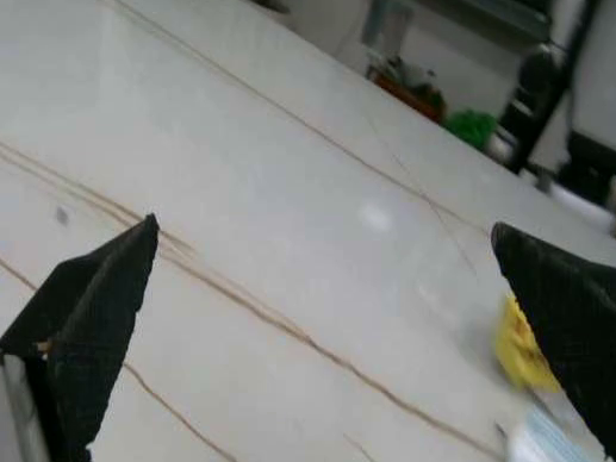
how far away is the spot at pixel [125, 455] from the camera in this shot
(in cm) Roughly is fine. 15
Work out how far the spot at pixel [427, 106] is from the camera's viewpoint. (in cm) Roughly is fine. 196
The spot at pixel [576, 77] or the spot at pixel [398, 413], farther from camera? spot at pixel [576, 77]
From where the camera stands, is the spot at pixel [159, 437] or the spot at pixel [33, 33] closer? spot at pixel [159, 437]
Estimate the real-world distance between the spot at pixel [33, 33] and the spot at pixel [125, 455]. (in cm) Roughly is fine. 38
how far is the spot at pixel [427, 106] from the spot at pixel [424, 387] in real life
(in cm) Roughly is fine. 187
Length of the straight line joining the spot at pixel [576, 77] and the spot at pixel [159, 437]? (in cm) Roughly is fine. 85
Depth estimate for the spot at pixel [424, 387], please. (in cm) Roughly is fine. 24
